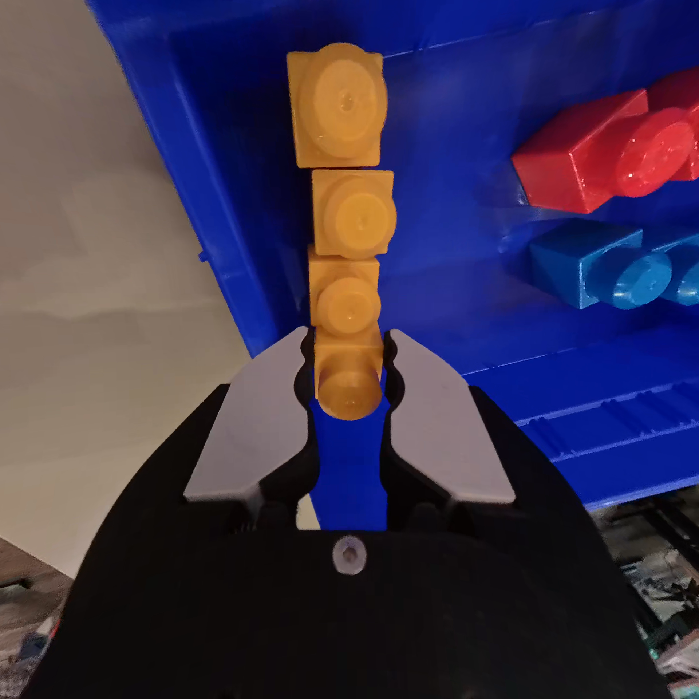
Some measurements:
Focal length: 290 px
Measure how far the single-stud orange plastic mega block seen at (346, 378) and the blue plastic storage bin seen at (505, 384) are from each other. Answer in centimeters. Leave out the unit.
14.5
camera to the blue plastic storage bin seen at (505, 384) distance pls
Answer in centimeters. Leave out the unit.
20.9
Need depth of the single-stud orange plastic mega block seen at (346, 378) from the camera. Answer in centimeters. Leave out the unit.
11.7
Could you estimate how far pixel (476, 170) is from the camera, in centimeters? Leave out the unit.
15.2
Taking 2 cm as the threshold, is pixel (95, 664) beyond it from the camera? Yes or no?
Yes.
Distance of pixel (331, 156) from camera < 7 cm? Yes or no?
No.
